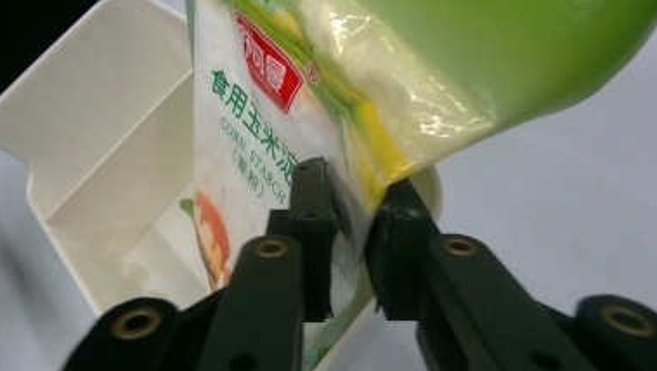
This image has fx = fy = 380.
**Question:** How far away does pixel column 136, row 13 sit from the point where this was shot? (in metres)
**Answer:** About 0.230 m

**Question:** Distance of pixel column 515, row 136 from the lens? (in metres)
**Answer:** About 0.213 m

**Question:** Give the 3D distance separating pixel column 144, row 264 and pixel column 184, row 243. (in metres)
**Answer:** About 0.031 m

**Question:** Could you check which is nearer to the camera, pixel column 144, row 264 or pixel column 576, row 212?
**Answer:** Pixel column 576, row 212

